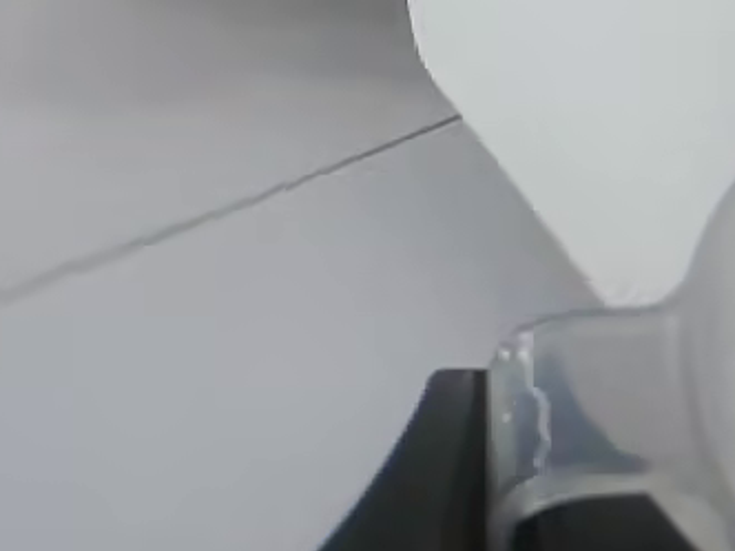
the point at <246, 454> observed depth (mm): 658
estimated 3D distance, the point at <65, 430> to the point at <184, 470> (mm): 79
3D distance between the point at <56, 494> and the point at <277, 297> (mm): 167
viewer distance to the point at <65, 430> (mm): 688
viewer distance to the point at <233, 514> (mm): 635
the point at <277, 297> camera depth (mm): 731
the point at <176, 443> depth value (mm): 671
